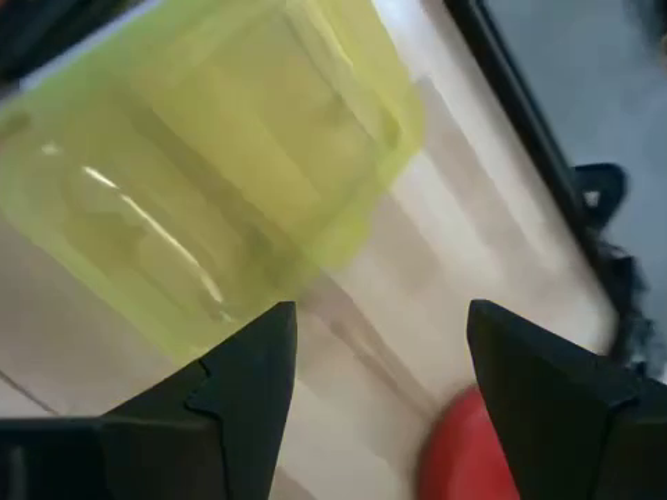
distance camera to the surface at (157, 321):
0.238 meters.
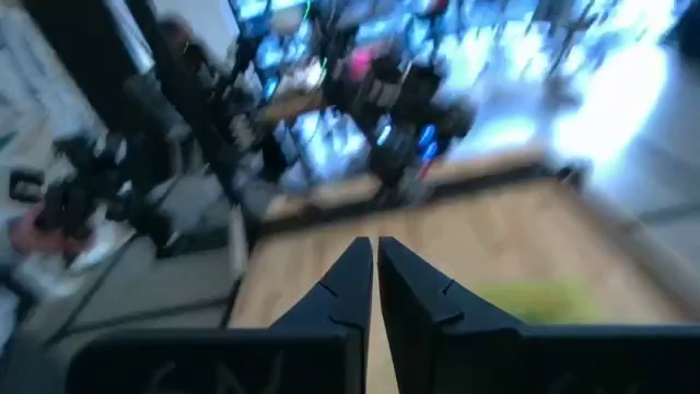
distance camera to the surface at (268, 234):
0.949 meters.
